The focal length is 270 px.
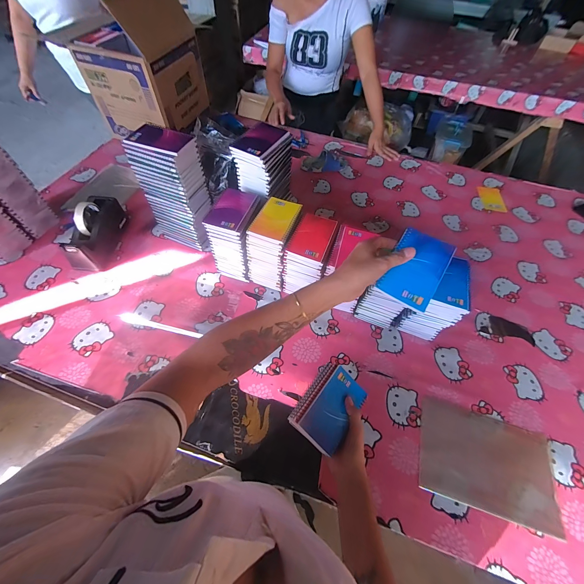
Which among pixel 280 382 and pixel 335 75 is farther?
pixel 335 75

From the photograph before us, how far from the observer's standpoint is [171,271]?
75.2 centimetres

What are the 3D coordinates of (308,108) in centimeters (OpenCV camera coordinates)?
(8.3, -91.3, 133.6)

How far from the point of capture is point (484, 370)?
0.640 m

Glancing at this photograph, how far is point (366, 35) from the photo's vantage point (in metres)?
1.075

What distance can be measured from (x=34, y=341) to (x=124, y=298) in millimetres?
207

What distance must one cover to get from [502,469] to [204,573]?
0.634 metres

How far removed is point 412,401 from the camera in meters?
0.593

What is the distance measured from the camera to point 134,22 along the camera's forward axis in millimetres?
787

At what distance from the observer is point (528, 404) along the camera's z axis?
1.988 feet

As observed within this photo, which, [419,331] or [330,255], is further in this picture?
[419,331]

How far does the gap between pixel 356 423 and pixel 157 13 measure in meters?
1.263

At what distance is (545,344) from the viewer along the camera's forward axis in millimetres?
688

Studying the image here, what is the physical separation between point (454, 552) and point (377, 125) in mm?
1307

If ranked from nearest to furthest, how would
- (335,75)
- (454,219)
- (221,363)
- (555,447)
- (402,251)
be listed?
(221,363) → (402,251) → (555,447) → (454,219) → (335,75)

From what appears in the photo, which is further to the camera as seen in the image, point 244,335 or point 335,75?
point 335,75

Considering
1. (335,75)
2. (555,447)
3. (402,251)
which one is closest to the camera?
(402,251)

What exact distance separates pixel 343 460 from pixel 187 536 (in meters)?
0.315

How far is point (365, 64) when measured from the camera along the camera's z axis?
1100mm

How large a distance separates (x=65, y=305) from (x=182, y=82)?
89.8cm

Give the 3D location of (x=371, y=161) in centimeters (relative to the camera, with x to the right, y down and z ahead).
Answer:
(32.7, -54.0, 110.9)

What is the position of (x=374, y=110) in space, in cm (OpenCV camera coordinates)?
(34.5, -75.7, 112.2)

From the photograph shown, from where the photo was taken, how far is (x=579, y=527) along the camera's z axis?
49.6 centimetres
